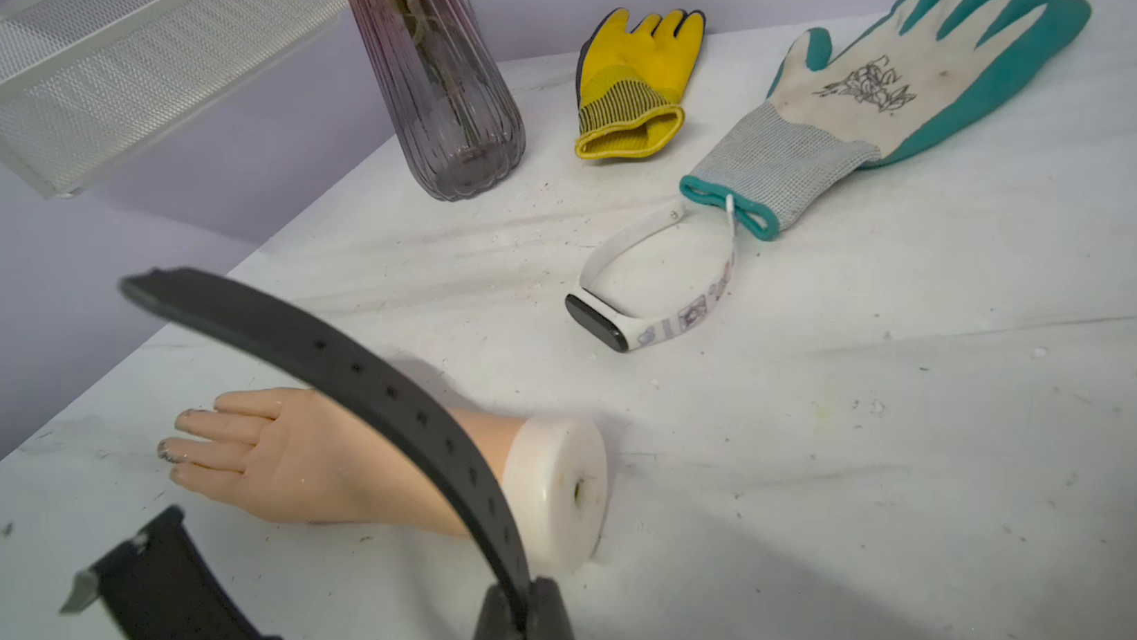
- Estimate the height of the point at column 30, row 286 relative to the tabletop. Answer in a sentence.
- It's 7.8 centimeters up.
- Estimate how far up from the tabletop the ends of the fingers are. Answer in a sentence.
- The tips are 7.5 centimeters up.
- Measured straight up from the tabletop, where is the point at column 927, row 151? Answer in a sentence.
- Its height is 0.0 centimeters.
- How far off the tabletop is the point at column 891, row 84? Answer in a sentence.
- Its height is 1.6 centimeters.
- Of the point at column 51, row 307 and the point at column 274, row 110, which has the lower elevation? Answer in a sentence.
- It's the point at column 51, row 307.
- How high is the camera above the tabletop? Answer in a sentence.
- It's 17.2 centimeters up.
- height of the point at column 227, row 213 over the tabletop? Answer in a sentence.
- Its height is 3.0 centimeters.
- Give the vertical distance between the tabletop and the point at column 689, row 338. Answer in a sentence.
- It's 0.0 centimeters up.
